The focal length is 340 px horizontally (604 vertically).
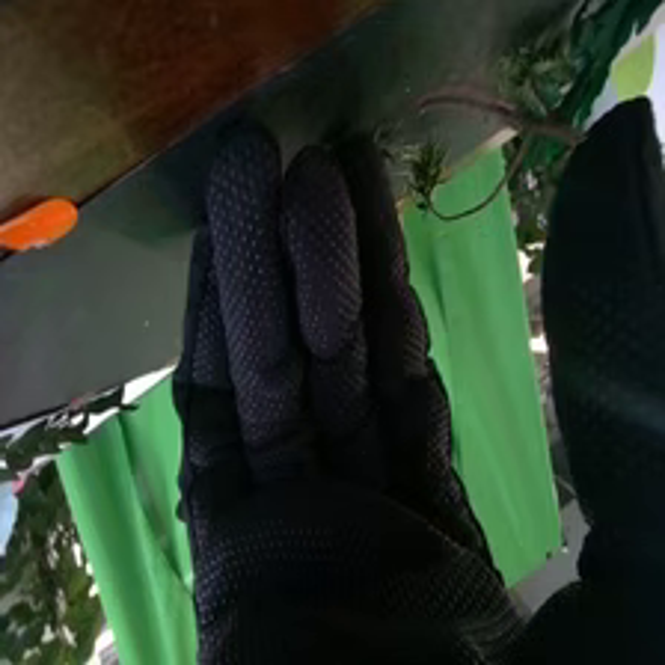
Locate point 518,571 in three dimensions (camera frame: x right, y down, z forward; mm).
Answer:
(782, 583, 1428)

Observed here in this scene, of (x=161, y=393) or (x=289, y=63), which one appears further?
(x=161, y=393)

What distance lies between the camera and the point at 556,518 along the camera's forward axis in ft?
4.81

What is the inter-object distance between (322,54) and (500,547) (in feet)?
5.28

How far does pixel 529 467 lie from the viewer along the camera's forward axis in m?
1.45

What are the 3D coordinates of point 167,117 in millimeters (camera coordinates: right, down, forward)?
(-33, -24, 65)

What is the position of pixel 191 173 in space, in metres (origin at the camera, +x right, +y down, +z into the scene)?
(-0.037, -0.023, 0.086)

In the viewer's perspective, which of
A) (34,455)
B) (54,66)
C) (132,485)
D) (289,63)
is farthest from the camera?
(132,485)

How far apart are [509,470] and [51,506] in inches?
122.63

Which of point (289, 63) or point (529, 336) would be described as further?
point (529, 336)

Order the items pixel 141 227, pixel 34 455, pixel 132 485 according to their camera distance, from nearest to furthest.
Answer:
1. pixel 141 227
2. pixel 34 455
3. pixel 132 485

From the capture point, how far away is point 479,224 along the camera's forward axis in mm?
1446

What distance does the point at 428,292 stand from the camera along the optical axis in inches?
54.44

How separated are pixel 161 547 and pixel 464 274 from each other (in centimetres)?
144.6

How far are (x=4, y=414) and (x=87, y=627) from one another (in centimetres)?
308.0

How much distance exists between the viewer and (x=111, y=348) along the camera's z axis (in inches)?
6.94

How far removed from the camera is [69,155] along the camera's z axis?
60 mm

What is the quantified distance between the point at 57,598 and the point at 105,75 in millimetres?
3292

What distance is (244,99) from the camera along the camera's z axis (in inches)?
2.87

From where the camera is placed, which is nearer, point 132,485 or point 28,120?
point 28,120

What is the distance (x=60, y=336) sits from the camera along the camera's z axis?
0.13 m

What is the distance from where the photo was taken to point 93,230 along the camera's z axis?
3.27 inches

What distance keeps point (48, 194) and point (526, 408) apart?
5.463 ft
